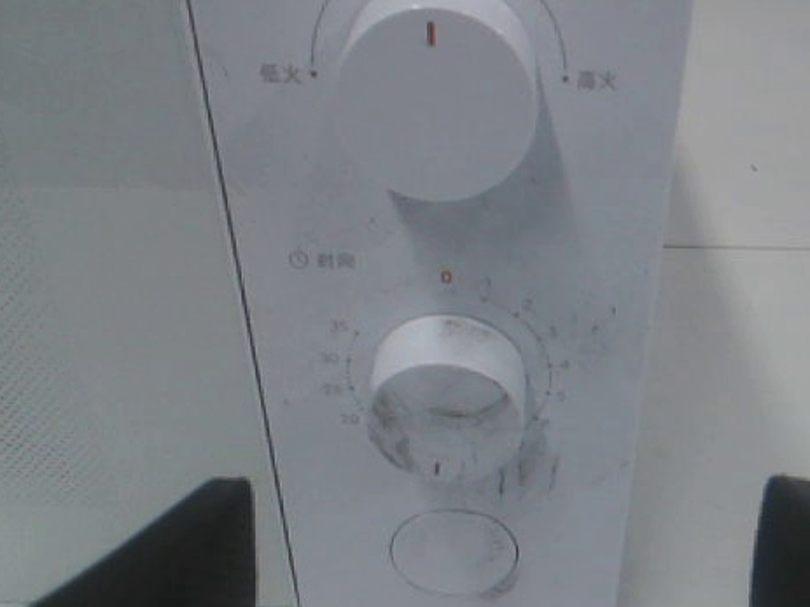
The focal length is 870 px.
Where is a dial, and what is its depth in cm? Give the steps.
Location: (434, 100)
Edge pixels: (335, 88), (537, 88)
Size in pixels = 537 - 335 = 202 px
Actual size ≈ 3.5 cm
Distance from the camera = focal length * actual size / size in pixels = 870 * 3.5 / 202 = 15.1 cm
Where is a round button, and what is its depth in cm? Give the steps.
Location: (446, 551)
Edge pixels: (391, 553), (516, 553)
Size in pixels = 516 - 391 = 125 px
Actual size ≈ 3.5 cm
Distance from the camera = focal length * actual size / size in pixels = 870 * 3.5 / 125 = 24.4 cm
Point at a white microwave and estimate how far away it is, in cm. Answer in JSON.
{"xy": [307, 202], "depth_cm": 18.3}
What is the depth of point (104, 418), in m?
0.220
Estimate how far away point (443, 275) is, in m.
0.192
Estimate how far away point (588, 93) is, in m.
0.169
